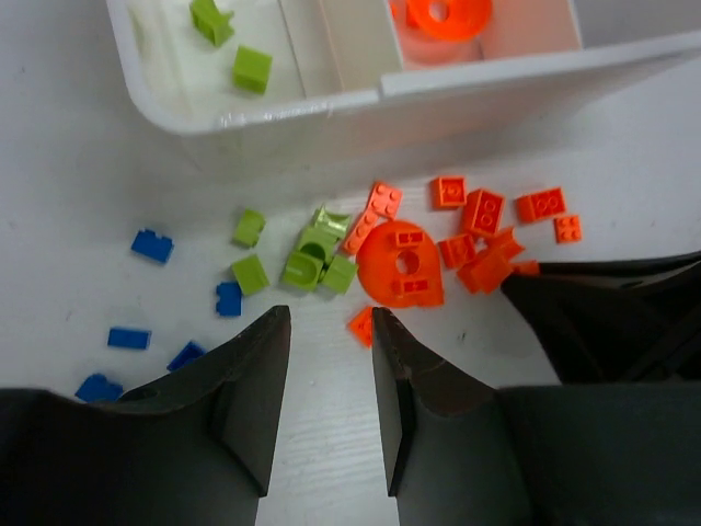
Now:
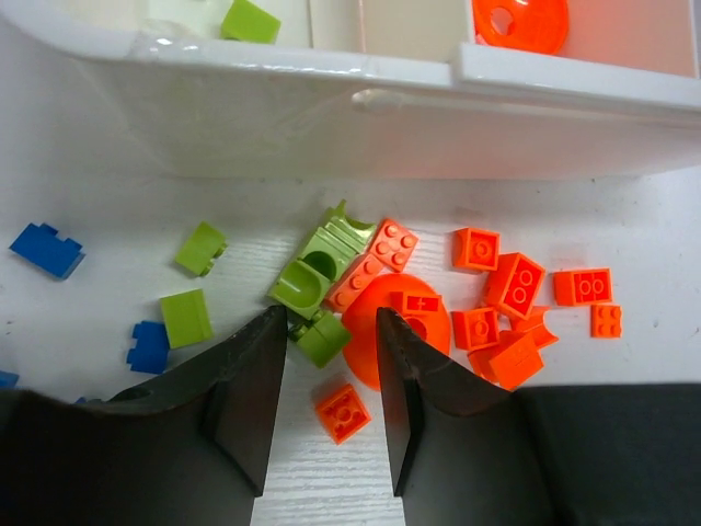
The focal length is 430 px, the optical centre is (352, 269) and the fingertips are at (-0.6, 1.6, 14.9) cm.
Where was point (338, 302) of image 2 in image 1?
[351, 247]
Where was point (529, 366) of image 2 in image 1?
[502, 272]
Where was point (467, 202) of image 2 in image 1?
[436, 156]
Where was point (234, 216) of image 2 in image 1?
[268, 200]
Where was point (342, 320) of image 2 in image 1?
[356, 260]
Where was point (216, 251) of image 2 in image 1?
[259, 228]
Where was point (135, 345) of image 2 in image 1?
[219, 299]
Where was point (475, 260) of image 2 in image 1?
[449, 199]
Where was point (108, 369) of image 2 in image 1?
[205, 318]
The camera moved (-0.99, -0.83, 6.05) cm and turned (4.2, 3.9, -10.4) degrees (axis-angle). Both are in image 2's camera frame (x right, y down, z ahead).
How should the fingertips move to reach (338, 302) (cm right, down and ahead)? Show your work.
Match in image 1: (351, 247)
Lens distortion: small
With the camera's turn undone = (351, 247) rotated by (-4.2, -3.9, 10.4) degrees = (323, 276)
Shift in y = 276 − 302 = -26 px
Pixels from centre = 276 − 269 = 7 px
Depth = (focal length × move down − pixels from centre × move ahead) ÷ shift = (430 × (-0.83) − 7 × 6.05) ÷ (-26) = (-356.9 − 42.35) ÷ (-26) = -399.25 ÷ (-26) = 15.4 cm
Right of the camera = (x − centre x) × depth ÷ focal length = (338 − 352) × 15.4 ÷ 430 = -0.5 cm
Down from the camera = (y − centre y) × depth ÷ focal length = (302 − 269) × 15.4 ÷ 430 = 1.2 cm
Offset = (right, down, depth) − fingertips = (-0.5, 1.2, 15.4) − (-0.6, 1.6, 14.9) = (0.1, -0.4, 0.5) cm
If I closed now, would that point be between the fingertips? maybe
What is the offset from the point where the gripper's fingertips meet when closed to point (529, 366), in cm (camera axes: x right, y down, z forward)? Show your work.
Match in image 1: (502, 272)
Lens distortion: small
With the camera's turn undone = (502, 272) rotated by (-4.2, -3.9, 10.4) degrees = (465, 327)
Shift in x = 465 − 529 = -64 px
Pixels from centre = 465 − 352 = 113 px
Depth = (focal length × move right − pixels from centre × move ahead) ÷ shift = (430 × (-0.99) − 113 × 6.05) ÷ (-64) = (-425.7 − 683.65) ÷ (-64) = -1109.35 ÷ (-64) = 17.3 cm
Right of the camera = (x − centre x) × depth ÷ focal length = (529 − 352) × 17.3 ÷ 430 = 7.1 cm
Down from the camera = (y − centre y) × depth ÷ focal length = (366 − 269) × 17.3 ÷ 430 = 3.9 cm
Offset = (right, down, depth) − fingertips = (7.1, 3.9, 17.3) − (-0.6, 1.6, 14.9) = (7.7, 2.3, 2.4) cm
If I closed now, would that point be between the fingertips? no
